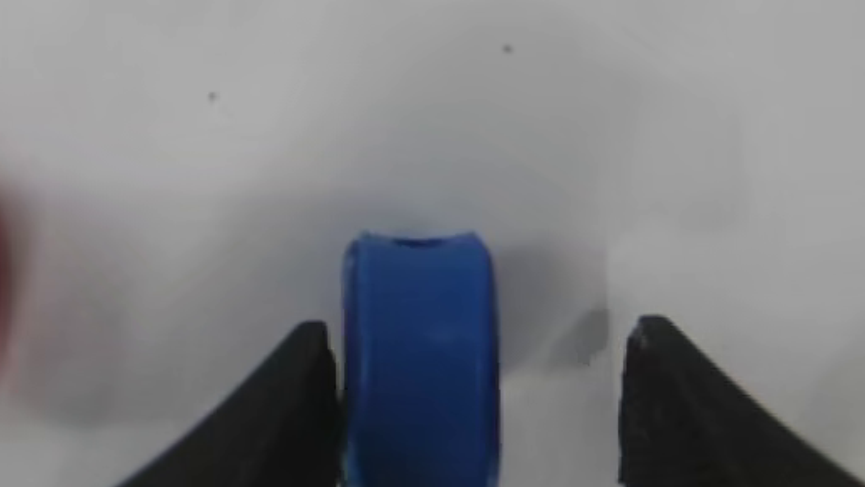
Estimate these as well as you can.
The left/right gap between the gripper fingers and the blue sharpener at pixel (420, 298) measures 7 millimeters to the left.
